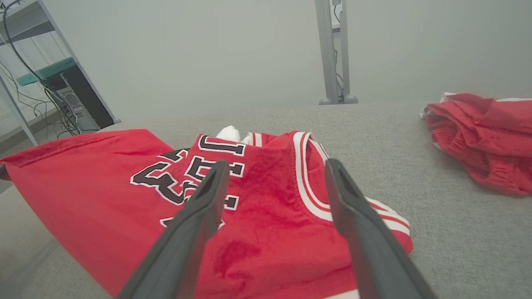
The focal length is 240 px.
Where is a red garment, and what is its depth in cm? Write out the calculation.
Pixel: (510, 138)
Edges: (499, 191), (506, 101)
Size in the image = √((506 − 499)² + (191 − 101)²) = 90 px
Actual size ≈ 7.4 cm
Depth = focal length × actual size / size in the image = 240 × 7.4 / 90 = 19.7 cm
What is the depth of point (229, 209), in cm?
20.8
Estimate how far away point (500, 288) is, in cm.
14.0
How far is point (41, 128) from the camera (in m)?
1.543
